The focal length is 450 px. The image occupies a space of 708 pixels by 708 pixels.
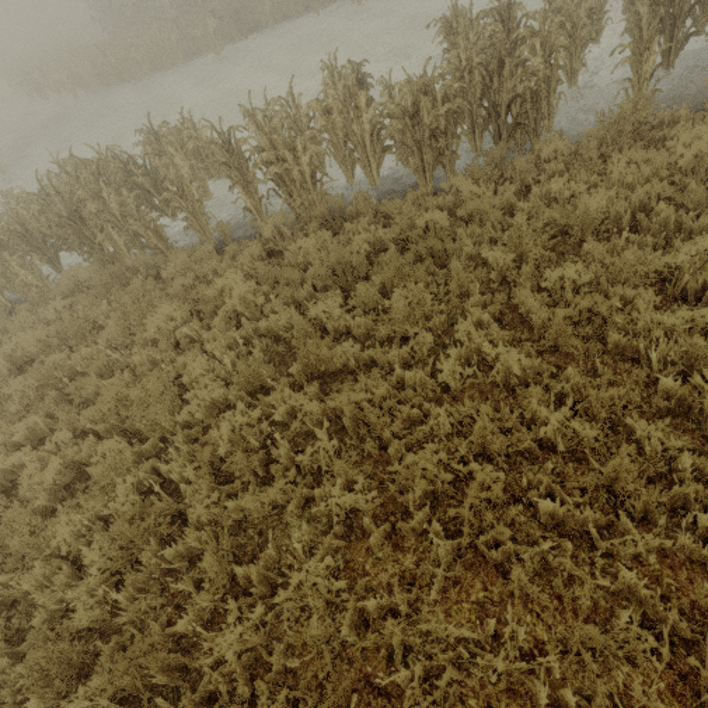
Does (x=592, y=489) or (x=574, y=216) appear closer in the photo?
(x=592, y=489)

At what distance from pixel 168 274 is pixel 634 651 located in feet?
26.2

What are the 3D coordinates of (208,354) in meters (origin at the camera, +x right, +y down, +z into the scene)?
(-2.19, -0.01, 6.67)

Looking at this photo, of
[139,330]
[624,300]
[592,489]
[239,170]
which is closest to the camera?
[592,489]

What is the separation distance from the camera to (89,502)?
17.1 ft

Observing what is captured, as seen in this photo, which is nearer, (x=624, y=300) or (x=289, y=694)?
(x=289, y=694)

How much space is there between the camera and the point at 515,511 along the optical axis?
4.05 meters

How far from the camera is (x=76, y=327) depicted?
25.6 feet

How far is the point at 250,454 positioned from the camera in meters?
5.20

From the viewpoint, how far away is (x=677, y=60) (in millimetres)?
8402

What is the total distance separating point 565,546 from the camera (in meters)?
3.77

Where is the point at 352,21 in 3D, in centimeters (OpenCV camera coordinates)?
(-7, -1374, 1775)

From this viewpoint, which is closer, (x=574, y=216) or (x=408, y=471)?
(x=408, y=471)

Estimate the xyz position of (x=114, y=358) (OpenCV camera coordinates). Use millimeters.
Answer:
(-3954, 56, 7292)

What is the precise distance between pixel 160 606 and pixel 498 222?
6312 mm

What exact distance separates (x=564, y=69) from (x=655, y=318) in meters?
6.62

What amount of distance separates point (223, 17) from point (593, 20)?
19.3m

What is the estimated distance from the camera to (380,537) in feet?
14.4

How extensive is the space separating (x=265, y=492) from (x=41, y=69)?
113ft

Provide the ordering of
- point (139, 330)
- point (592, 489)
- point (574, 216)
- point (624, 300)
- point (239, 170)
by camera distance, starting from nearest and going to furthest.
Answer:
point (592, 489)
point (624, 300)
point (574, 216)
point (139, 330)
point (239, 170)

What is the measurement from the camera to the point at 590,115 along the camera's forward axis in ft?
26.5

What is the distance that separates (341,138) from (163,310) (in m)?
4.44

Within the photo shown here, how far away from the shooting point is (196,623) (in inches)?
173
